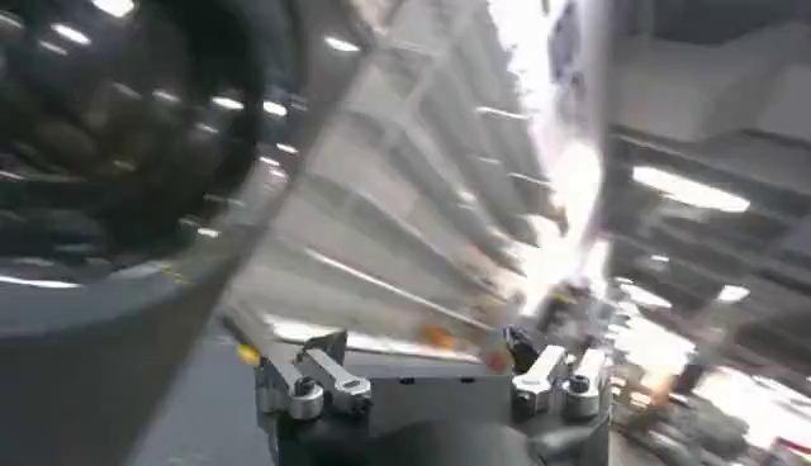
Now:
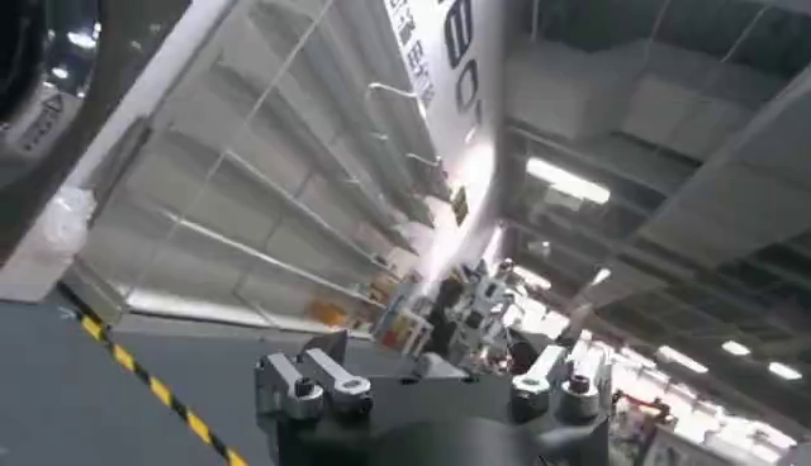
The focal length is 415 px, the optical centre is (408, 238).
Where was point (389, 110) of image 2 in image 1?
[496, 132]
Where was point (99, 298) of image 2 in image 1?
[252, 328]
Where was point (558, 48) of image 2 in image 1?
[672, 48]
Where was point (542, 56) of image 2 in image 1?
[654, 58]
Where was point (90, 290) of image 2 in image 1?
[246, 321]
